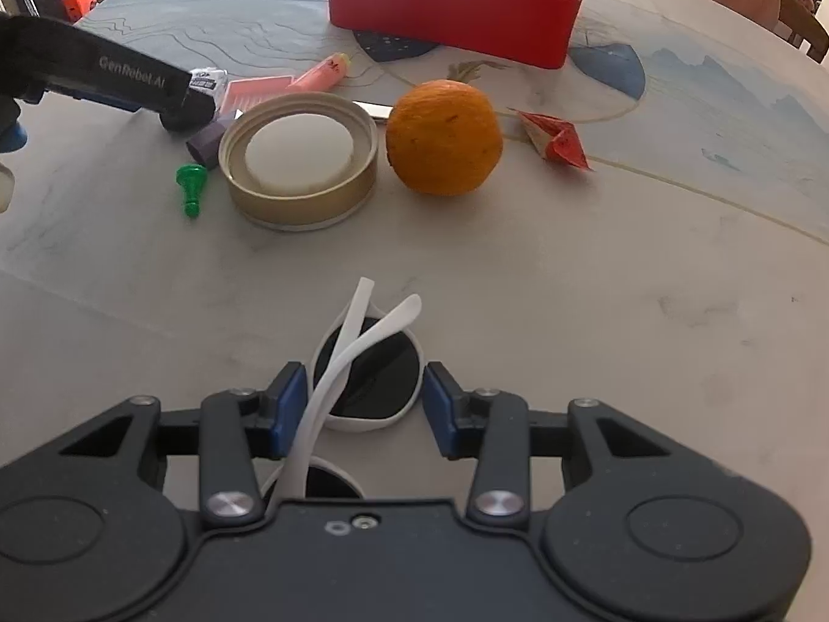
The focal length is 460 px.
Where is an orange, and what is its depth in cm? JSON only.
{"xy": [442, 129], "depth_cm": 17.6}
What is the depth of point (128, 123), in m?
0.26
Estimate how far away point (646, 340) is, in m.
0.17
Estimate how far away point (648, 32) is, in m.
0.33
